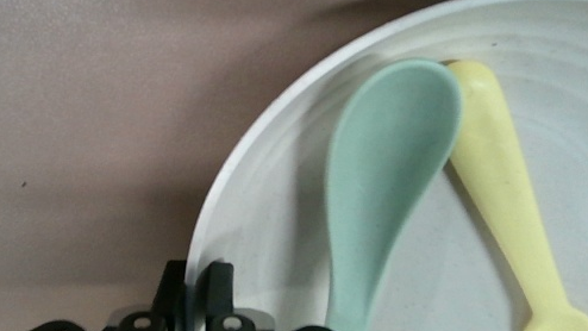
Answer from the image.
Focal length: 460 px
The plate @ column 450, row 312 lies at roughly 18 cm from the camera.
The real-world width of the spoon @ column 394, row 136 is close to 3 cm.
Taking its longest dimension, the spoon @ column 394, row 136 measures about 8 cm.
